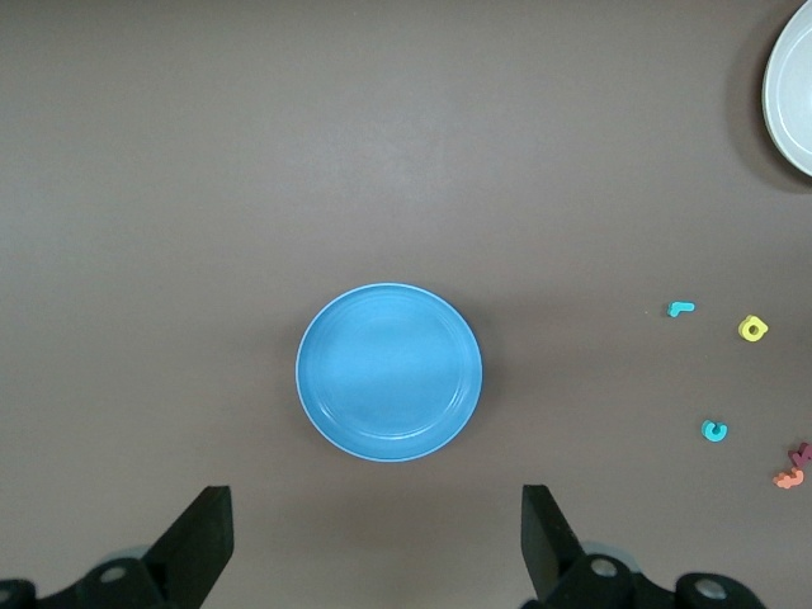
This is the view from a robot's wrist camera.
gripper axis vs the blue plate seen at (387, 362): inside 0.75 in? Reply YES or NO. NO
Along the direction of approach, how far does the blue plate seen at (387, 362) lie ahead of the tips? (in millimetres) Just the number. 374
